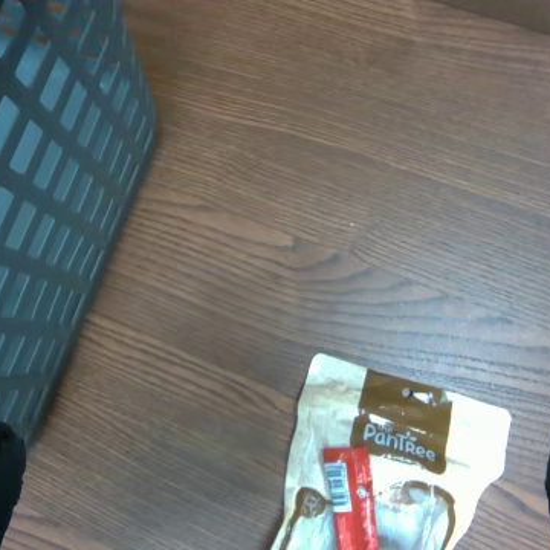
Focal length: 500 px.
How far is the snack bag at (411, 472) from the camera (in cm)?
37.0
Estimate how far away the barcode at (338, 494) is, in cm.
35.4
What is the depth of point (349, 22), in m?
0.46
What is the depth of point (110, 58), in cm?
30.5
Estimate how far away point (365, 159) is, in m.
0.43
